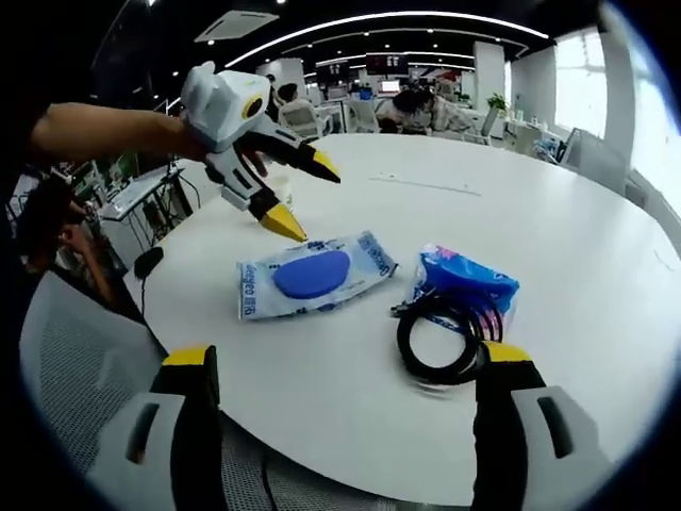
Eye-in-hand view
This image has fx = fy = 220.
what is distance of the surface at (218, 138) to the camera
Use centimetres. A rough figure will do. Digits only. 15
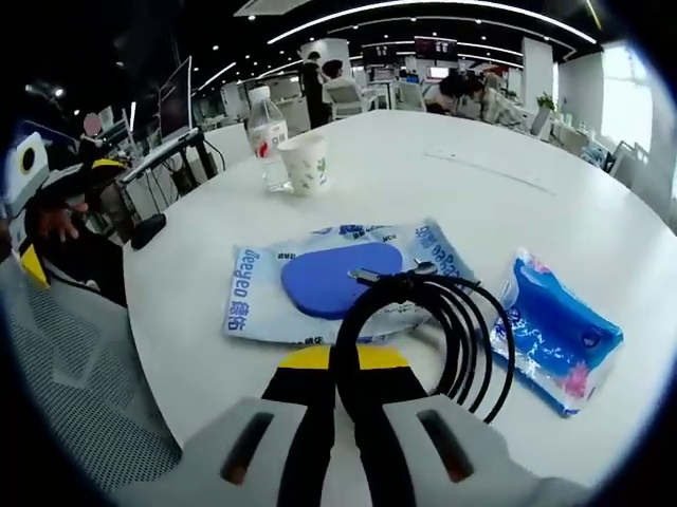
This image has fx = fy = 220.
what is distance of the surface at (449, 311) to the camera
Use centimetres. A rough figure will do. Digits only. 14
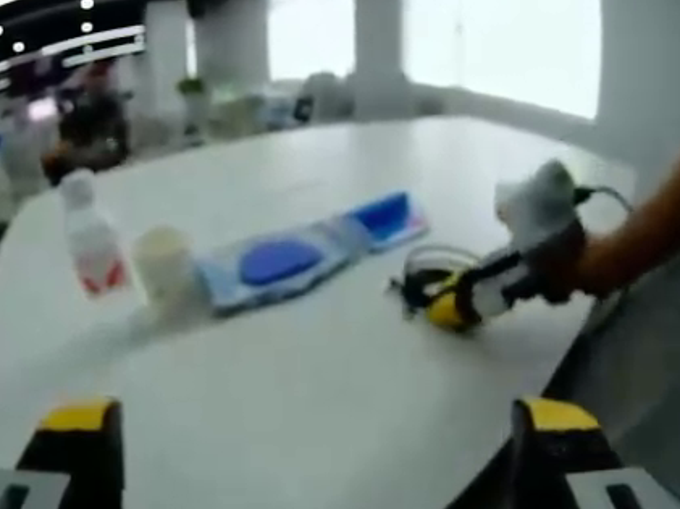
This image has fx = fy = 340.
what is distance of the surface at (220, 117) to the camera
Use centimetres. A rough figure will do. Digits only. 301
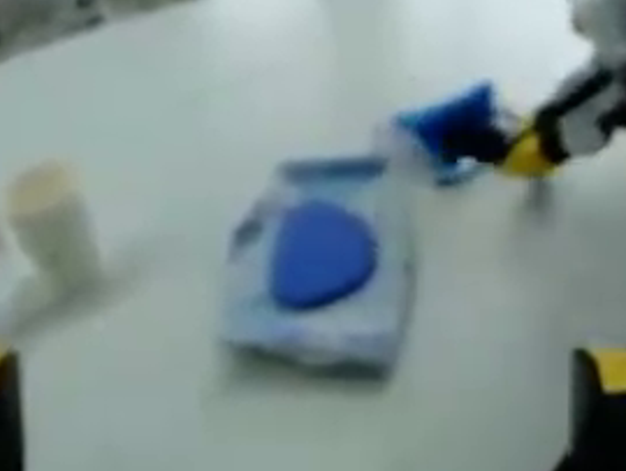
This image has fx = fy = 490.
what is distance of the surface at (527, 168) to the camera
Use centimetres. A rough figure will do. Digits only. 36
